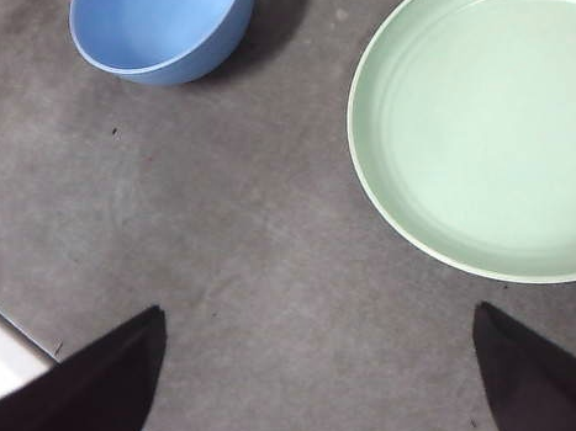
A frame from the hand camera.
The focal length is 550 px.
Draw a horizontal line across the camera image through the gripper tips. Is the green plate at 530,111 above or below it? above
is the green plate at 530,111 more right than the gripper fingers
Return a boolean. true
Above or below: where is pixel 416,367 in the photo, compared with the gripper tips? below
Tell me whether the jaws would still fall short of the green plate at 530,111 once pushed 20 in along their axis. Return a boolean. false
